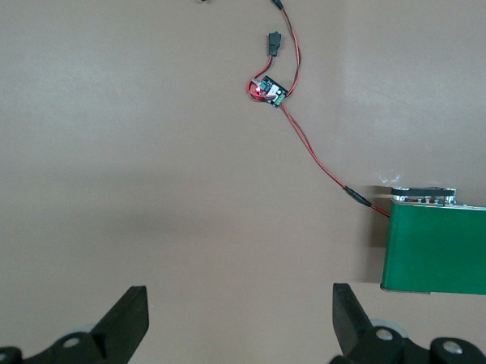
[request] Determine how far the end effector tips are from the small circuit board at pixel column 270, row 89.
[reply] 0.433 metres.
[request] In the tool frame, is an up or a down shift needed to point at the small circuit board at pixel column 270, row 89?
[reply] Up.
